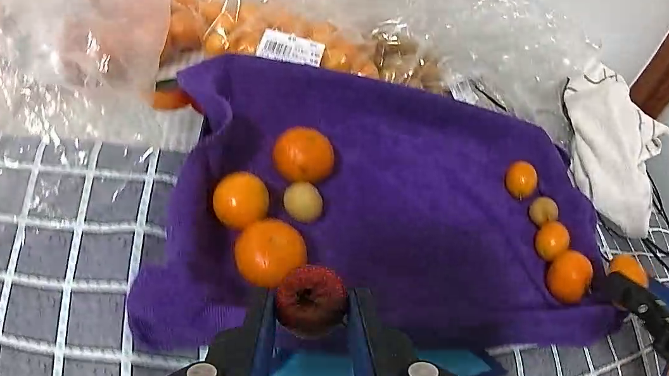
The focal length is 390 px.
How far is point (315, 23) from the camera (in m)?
0.346
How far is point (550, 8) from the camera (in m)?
0.406
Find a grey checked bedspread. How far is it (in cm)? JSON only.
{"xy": [0, 267], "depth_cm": 17.9}
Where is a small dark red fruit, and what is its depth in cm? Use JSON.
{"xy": [310, 300], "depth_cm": 11.3}
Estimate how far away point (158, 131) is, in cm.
26.9
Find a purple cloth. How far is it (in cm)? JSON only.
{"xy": [418, 204], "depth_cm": 28.7}
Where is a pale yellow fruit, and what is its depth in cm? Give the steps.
Position in the image: (302, 202)
Endpoints: (303, 182), (303, 223)
Size in the image = 223 − 182 = 41 px
Physical size ≈ 2.5 cm
Distance from the camera = focal length × physical size / size in the image = 390 × 2.5 / 41 = 23.8 cm
